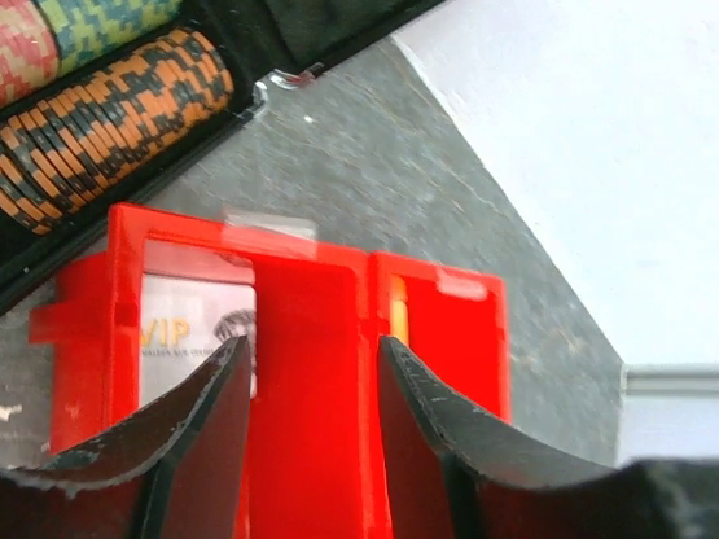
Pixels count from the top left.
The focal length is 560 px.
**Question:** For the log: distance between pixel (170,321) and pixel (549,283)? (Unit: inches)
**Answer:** around 17.2 in

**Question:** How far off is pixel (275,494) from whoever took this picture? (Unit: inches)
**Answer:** around 10.6 in

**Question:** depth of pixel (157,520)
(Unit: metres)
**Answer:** around 0.066 m

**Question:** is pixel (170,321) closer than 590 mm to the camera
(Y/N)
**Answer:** Y

